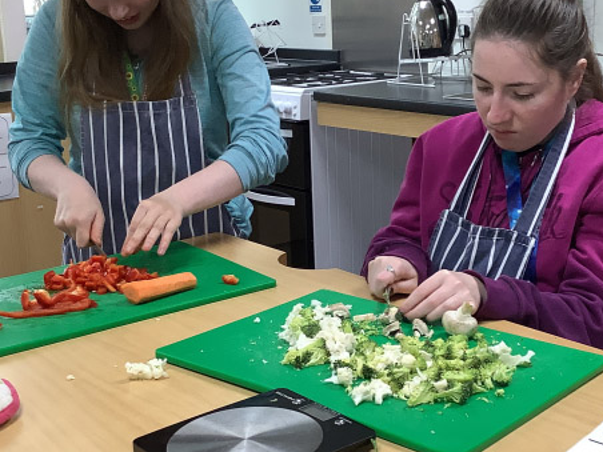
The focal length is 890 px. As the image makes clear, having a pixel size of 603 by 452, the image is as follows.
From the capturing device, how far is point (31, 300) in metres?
1.46

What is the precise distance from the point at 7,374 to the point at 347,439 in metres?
0.53

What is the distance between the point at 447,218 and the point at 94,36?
771 millimetres

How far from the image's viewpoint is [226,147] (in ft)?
6.29

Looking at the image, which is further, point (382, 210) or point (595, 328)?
point (382, 210)

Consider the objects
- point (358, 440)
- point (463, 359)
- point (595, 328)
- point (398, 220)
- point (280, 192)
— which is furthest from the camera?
point (280, 192)

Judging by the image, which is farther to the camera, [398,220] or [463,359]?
[398,220]

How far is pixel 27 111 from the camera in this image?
72.0 inches

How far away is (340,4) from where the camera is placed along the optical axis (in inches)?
160

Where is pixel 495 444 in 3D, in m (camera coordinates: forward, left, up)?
(0.93, -0.21, -0.23)

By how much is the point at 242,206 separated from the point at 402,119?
113cm

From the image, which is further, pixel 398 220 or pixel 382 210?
pixel 382 210

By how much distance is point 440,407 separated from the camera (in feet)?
3.30

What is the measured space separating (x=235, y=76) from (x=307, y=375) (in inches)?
33.8

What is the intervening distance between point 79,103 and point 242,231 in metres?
0.44

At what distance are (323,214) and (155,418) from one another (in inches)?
93.7

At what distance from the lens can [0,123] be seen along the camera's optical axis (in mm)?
3299

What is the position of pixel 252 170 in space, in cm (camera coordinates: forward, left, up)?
(171, 9, 11)

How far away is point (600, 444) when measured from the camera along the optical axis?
36.0 inches

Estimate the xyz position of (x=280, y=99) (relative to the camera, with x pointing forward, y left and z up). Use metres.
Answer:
(3.38, 0.08, 0.48)

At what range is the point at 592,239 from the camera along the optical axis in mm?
1386

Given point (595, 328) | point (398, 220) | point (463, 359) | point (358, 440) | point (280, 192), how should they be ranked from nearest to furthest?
point (358, 440) < point (463, 359) < point (595, 328) < point (398, 220) < point (280, 192)

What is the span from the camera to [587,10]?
3053 mm
